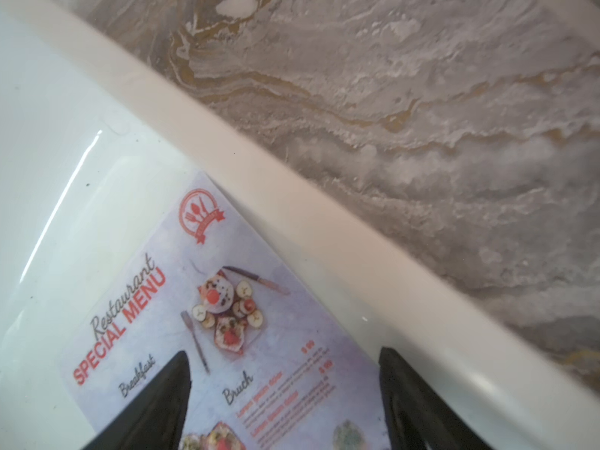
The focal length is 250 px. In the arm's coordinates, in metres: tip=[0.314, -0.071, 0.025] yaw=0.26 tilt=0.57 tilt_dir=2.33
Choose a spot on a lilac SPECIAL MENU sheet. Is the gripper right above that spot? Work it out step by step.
Lilac SPECIAL MENU sheet: at (285, 380)
Where the gripper would land: (295, 353)
Gap right in the picture ~ -0.004 m
Gap up in the picture ~ -0.011 m
Picture right, in the arm's axes = (cos(yaw), sin(yaw)) = (cos(0.26), sin(0.26)) = (0.966, 0.257)
Picture up, in the arm's axes = (-sin(yaw), cos(yaw)) = (-0.257, 0.966)
Move = gap right * picture right + gap up * picture up = -0.004 * (0.966, 0.257) + (-0.011) * (-0.257, 0.966) = (-0.001, -0.012) m
New position = tip + move = (0.314, -0.071) + (-0.001, -0.012) = (0.313, -0.083) m
Length of the move = sqrt((-0.001)**2 + (-0.012)**2) = 0.012 m
Lined up (within 0.02 m)? 0.012 < 0.02, so yes
